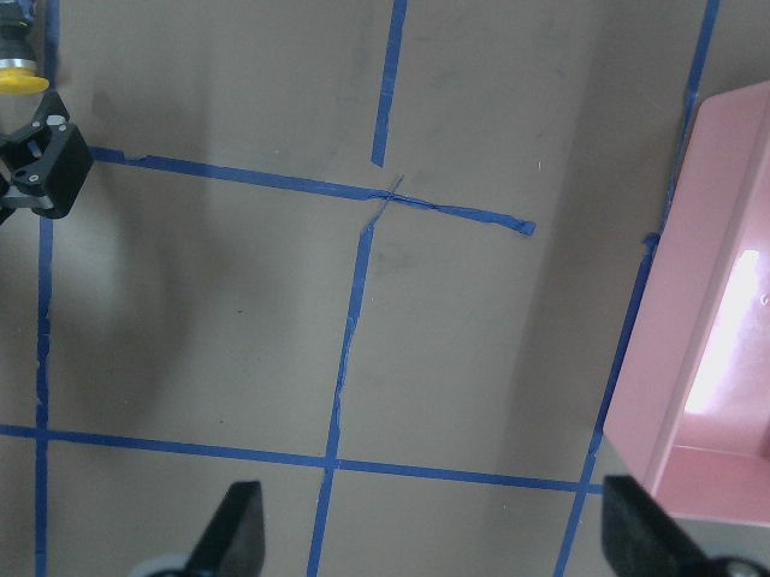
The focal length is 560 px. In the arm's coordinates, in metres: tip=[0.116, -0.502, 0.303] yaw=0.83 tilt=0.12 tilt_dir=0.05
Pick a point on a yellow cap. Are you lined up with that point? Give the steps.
Yellow cap: pixel (17, 81)
Spot straight below the gripper: (374, 293)
Gap right in the image ≈ -0.235 m
Gap up in the image ≈ 0.162 m
Image right, in the arm's axes = (cos(yaw), sin(yaw)) = (cos(0.83), sin(0.83)) = (0.675, 0.738)
Image up, in the arm's axes = (-sin(yaw), cos(yaw)) = (-0.738, 0.675)
Move = gap right × image right + gap up × image up = -0.235 × (0.675, 0.738) + 0.162 × (-0.738, 0.675) = (-0.278, -0.064) m
New position = tip + move = (0.116, -0.502) + (-0.278, -0.064) = (-0.162, -0.566) m
Distance to move = √((-0.278)² + (-0.064)²) = 0.285 m
Lined up (within 0.02 m)? 0.285 ≥ 0.02, so no
